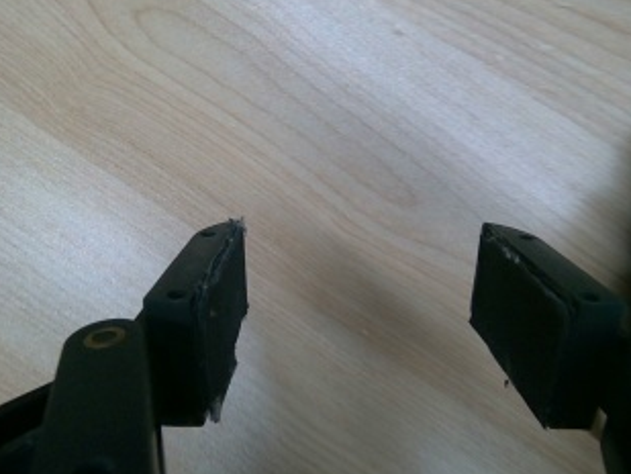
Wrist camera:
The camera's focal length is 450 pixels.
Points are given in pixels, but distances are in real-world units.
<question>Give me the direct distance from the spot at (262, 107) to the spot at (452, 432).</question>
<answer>11.2 centimetres</answer>
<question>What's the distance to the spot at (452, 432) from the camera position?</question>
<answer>12.9 centimetres</answer>
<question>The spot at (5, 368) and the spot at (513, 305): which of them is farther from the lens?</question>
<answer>the spot at (5, 368)</answer>
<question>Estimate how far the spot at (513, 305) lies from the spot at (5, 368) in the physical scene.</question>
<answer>14.1 centimetres</answer>
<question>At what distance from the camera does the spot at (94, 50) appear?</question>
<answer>13.8 centimetres</answer>
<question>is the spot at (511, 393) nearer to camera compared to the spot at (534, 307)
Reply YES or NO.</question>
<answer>NO</answer>
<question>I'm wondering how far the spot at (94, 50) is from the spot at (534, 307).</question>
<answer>14.1 centimetres</answer>
